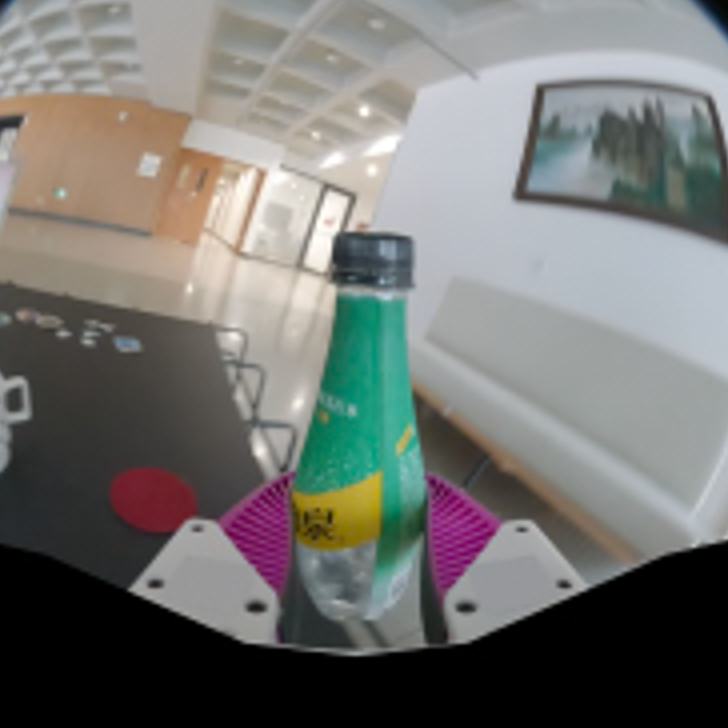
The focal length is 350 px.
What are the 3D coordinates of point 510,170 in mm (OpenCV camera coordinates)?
(1099, -1415, 2139)

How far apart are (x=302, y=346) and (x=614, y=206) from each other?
7.652ft

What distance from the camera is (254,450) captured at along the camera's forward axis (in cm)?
42.9

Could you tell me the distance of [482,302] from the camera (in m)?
1.970

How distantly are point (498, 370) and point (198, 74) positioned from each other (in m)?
5.480

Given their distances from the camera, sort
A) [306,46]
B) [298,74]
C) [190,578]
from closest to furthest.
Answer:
1. [190,578]
2. [306,46]
3. [298,74]

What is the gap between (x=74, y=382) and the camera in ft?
1.210

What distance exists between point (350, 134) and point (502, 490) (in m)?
6.474

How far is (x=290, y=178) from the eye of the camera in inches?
244.46

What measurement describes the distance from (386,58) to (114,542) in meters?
4.528

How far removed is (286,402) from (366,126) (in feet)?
17.958

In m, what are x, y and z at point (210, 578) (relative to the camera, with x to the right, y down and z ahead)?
(-0.039, 0.056, 0.071)

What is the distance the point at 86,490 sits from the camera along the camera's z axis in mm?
232

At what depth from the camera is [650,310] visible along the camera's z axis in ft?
4.219

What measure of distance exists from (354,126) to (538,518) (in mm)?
6045

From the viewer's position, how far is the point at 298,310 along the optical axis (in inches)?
149.26

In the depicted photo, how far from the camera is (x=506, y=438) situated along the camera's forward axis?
980mm

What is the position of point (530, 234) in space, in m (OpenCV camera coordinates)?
(1.088, -0.826, 1.980)

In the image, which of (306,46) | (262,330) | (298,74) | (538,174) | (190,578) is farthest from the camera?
(298,74)

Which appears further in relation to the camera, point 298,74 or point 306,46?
point 298,74

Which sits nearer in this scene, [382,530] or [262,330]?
[382,530]

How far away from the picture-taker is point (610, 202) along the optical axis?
1.484 meters
